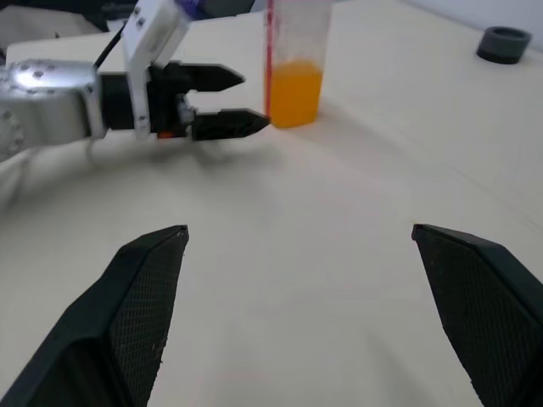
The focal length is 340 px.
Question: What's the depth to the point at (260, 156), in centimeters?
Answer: 33.0 cm.

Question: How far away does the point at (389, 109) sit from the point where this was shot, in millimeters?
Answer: 402 mm.

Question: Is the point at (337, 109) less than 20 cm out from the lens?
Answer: No.

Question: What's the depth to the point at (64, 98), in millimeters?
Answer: 252 mm.

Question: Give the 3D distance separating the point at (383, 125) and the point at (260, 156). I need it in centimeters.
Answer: 15.0 cm.

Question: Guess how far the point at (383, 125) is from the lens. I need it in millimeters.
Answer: 375 mm.

